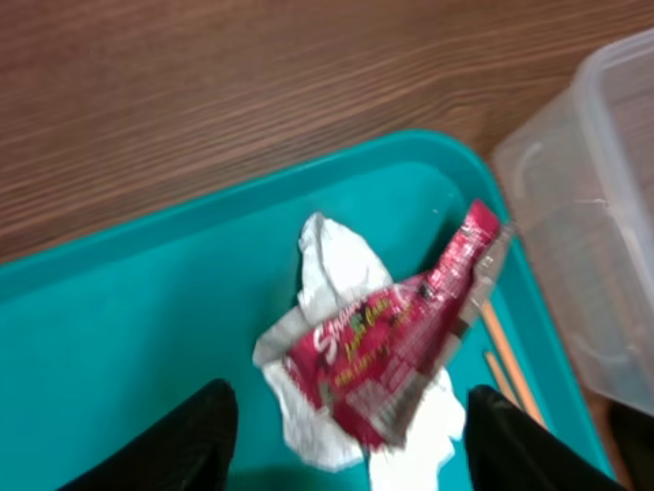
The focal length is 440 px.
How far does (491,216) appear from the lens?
0.229m

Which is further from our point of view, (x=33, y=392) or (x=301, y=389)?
(x=33, y=392)

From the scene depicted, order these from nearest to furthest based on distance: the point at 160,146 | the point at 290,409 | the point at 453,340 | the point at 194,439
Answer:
the point at 194,439, the point at 453,340, the point at 290,409, the point at 160,146

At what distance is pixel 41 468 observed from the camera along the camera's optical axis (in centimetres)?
21.7

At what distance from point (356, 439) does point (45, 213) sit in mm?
189

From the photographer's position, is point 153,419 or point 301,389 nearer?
point 301,389

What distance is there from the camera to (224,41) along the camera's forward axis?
254 millimetres

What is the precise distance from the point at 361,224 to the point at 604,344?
140 millimetres

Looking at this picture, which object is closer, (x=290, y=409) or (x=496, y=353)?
(x=290, y=409)

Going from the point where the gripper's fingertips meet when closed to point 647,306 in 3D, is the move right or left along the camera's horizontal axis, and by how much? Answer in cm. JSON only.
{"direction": "right", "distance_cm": 12.6}

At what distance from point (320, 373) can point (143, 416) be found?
9.8 cm

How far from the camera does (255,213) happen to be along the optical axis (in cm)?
24.2

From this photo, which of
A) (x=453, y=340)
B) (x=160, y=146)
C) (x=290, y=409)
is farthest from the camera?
(x=160, y=146)

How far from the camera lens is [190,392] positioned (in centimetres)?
22.9

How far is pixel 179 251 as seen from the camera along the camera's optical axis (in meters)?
0.235

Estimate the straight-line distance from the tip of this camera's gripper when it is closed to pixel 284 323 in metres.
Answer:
0.129

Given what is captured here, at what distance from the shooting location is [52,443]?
0.219 m

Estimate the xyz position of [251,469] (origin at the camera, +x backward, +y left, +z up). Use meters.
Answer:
(-0.229, 0.039, -0.115)

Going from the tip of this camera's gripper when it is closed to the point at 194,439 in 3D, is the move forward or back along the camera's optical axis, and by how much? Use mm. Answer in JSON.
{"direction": "back", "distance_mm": 22}

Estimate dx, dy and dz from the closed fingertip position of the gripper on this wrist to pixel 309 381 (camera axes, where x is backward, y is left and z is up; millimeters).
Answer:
(-100, 12, -26)

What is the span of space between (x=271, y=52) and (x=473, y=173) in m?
0.135

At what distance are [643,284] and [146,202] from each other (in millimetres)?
235

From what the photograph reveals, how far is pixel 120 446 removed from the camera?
0.223 m

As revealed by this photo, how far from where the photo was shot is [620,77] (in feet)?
0.631

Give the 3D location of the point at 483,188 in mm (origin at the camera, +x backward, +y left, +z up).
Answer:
(-249, -90, 32)

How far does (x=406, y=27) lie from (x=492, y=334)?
19.2 cm

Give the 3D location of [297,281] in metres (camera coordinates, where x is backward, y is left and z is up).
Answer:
(-0.241, 0.015, -0.020)
